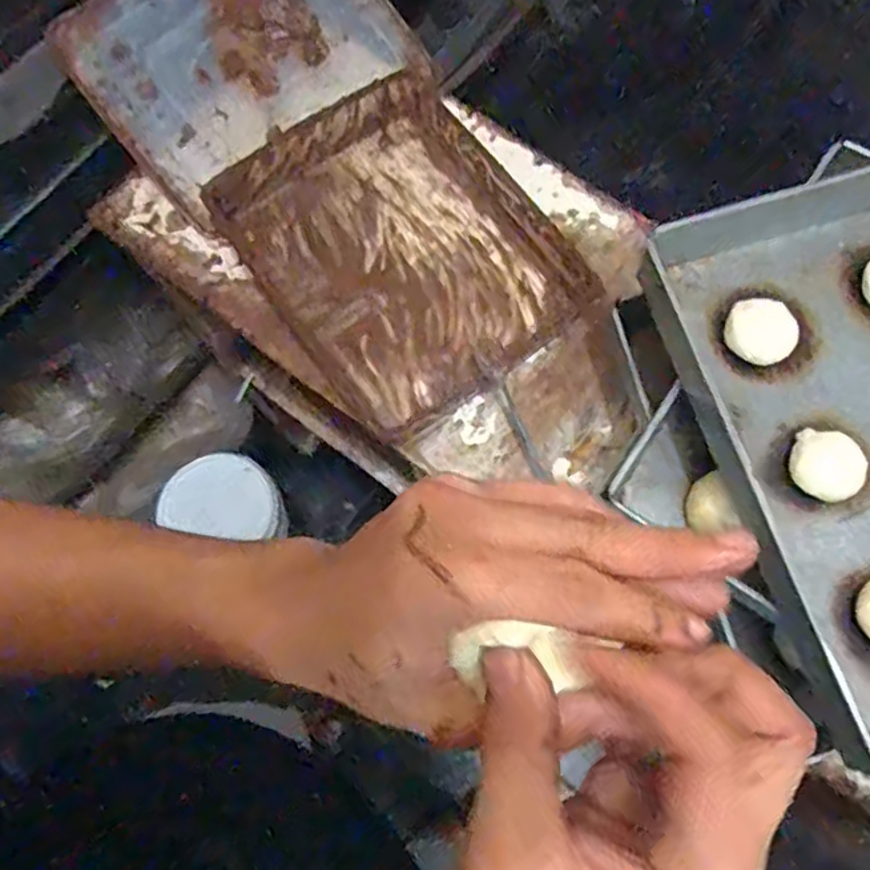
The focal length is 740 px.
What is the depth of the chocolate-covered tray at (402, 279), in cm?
82.8
